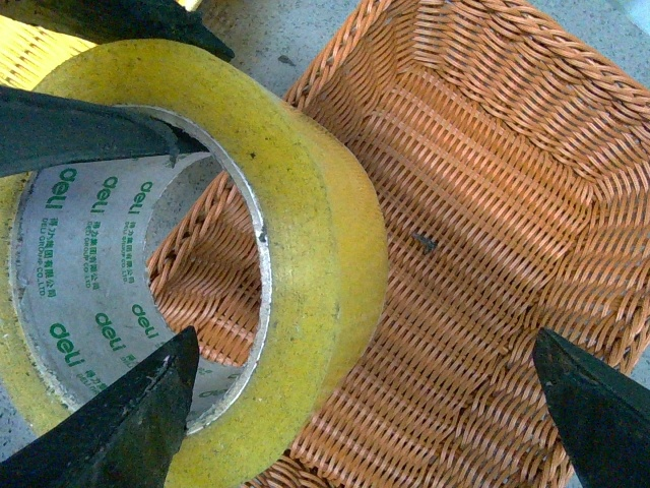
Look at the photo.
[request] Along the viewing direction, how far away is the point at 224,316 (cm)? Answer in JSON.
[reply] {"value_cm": 25.1}
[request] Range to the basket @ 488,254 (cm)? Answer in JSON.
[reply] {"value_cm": 27.1}
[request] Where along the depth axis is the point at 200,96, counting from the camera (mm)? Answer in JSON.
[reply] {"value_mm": 95}
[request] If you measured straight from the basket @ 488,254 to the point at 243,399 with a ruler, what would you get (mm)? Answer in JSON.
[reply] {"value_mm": 221}
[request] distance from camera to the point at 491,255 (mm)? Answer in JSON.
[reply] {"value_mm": 270}
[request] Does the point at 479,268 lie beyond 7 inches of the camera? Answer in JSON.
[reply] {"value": true}
